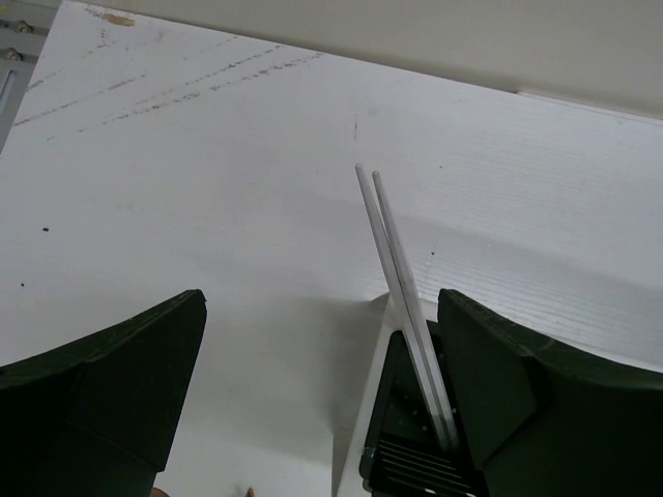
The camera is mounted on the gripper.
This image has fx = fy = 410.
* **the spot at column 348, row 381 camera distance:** 31 centimetres
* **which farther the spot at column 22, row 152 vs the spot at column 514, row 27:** the spot at column 22, row 152
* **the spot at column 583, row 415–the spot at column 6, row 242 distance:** 41 centimetres
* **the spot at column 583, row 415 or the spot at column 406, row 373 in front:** the spot at column 583, row 415
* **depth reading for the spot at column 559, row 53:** 31 centimetres
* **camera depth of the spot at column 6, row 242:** 33 centimetres
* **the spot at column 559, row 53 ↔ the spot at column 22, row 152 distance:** 45 centimetres
